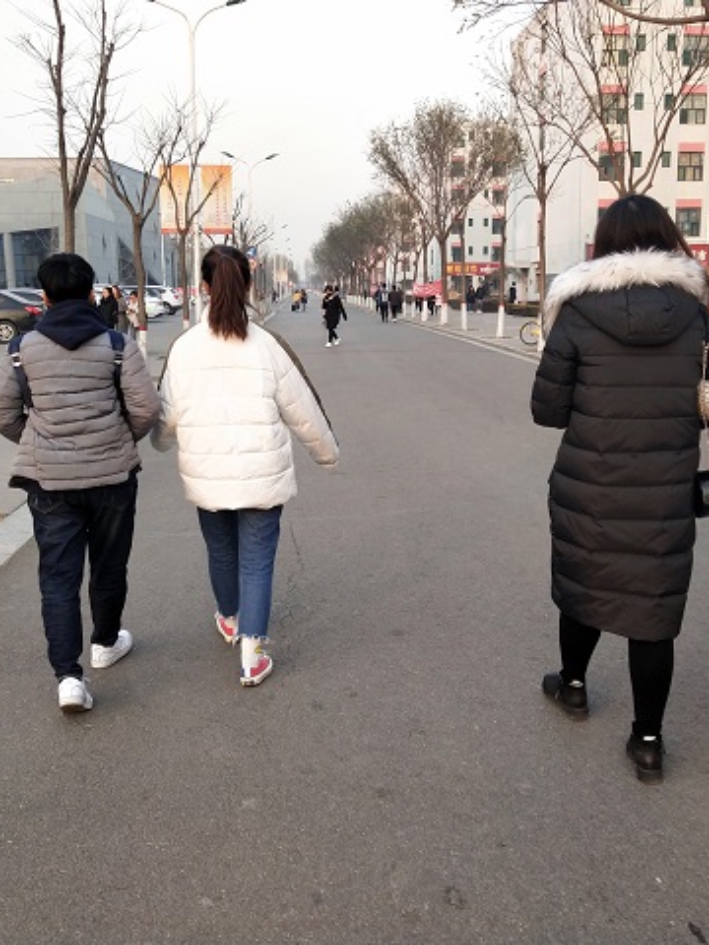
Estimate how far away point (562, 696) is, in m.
3.770
